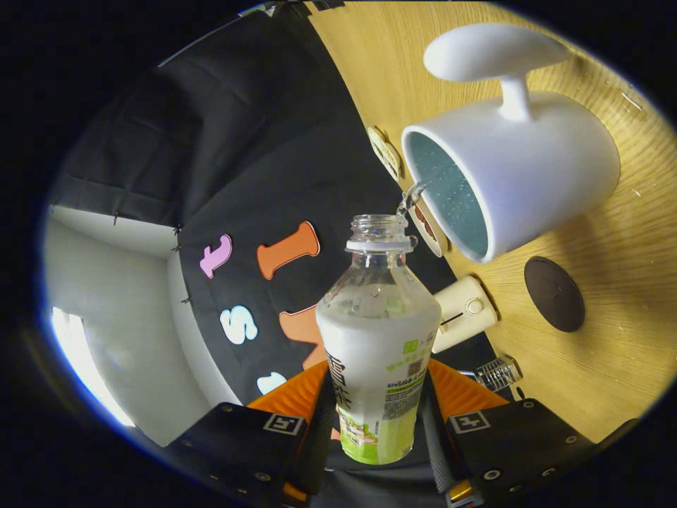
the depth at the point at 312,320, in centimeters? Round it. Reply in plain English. The point at 312,320 has a depth from the camera of 78 centimeters.
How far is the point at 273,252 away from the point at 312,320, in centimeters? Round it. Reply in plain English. The 3D distance between the point at 273,252 and the point at 312,320 comes to 35 centimeters.
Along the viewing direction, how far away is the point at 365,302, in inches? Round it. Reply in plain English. From the viewpoint of this photo, the point at 365,302 is 4 inches away.
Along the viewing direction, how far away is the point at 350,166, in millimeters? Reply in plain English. The distance from the camera to the point at 350,166 is 859 millimeters.
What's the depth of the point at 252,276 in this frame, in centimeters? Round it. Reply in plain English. The point at 252,276 appears at a camera distance of 96 centimeters.
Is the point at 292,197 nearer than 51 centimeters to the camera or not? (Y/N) N
